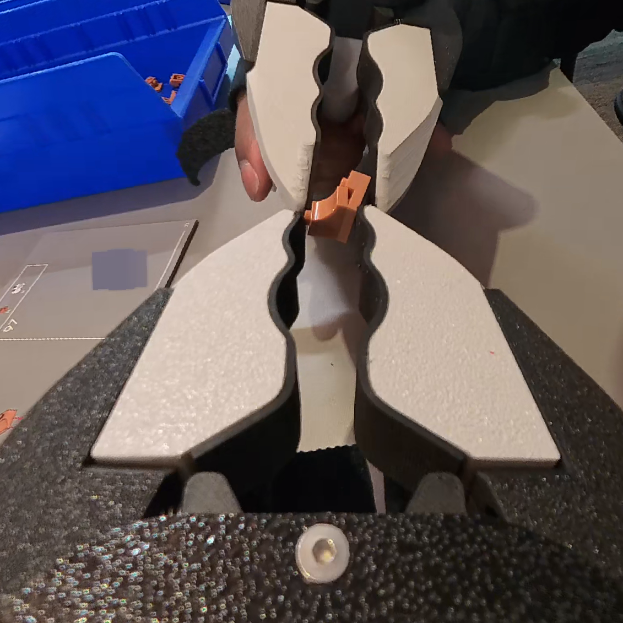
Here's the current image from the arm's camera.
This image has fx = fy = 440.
Report the depth difference of the spot at (594, 247) with respect to the spot at (386, 448). Use centimeters.

13.6 centimeters

Looking at this photo, what's the depth of the spot at (338, 22)? Use centimeters.

17.8 centimeters

How far away from the viewer does the spot at (567, 582) sit? Use centimeters.

5.0 centimeters

Seen from the camera, which is farther off, the spot at (163, 475) or the spot at (247, 10)?

the spot at (247, 10)

how far apart the spot at (247, 10) and the spot at (338, 22)
Use centimeters.

4.3 centimeters

